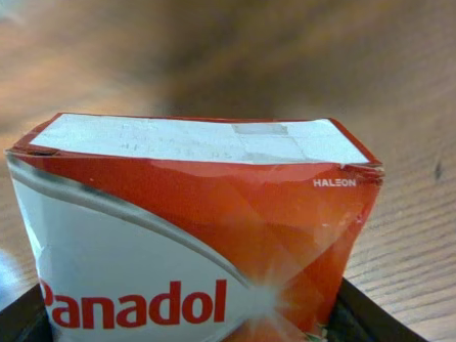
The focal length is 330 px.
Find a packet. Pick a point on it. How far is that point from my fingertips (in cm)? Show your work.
Where the fingertips would meet: pixel (195, 279), depth ≈ 9.5 cm
Packet: pixel (195, 215), depth ≈ 5.8 cm
Forward = object depth - fingertip depth = 5.8 - 9.5 = -3.7 cm
Right of the fingertips ≈ 0.0 cm
Down from the fingertips ≈ -2.5 cm
Distance = √(forward² + right² + down²) = √((-3.7)² + 0.0² + (-2.5)²) = 4.5 cm
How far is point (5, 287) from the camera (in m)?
0.189
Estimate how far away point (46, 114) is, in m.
0.162
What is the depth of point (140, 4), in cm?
14.5
